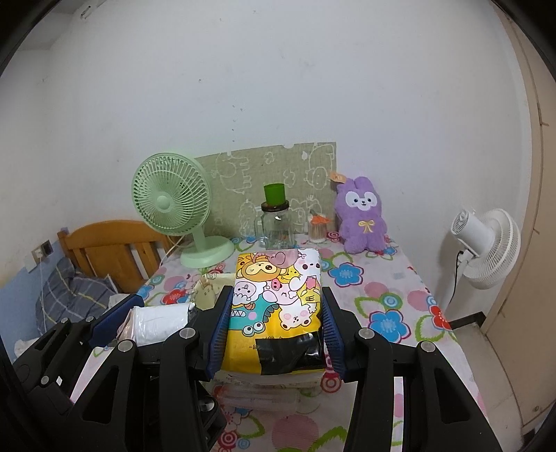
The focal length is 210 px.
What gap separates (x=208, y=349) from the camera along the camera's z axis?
69mm

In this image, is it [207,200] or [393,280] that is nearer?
[393,280]

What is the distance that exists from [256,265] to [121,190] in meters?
0.855

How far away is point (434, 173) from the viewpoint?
0.560m

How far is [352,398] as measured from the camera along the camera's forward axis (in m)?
0.214

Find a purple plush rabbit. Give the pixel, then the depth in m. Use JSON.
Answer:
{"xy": [363, 217], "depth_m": 0.528}

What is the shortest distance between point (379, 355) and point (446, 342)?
34.1 centimetres

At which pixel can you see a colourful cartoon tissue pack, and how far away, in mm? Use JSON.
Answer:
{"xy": [275, 296], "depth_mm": 108}

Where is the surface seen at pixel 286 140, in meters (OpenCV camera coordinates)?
(0.030, -0.285, 0.582)

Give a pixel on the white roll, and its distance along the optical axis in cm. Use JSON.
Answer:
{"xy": [160, 322], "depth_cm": 11.4}

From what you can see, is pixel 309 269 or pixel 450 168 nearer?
pixel 309 269

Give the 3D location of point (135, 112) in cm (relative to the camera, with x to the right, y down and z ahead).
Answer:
(-50.8, -45.1, 54.7)

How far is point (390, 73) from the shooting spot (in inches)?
17.24

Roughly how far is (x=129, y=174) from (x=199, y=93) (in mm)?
407

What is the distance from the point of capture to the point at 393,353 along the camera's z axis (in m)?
0.066

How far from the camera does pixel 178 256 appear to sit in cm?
64.6

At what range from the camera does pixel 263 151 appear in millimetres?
601

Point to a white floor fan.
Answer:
[486,243]

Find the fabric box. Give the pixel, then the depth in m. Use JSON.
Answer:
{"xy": [209, 289], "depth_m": 0.353}

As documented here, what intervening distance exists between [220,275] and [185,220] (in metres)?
0.205

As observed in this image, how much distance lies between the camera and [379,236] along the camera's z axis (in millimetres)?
526

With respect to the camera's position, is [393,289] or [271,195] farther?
[271,195]
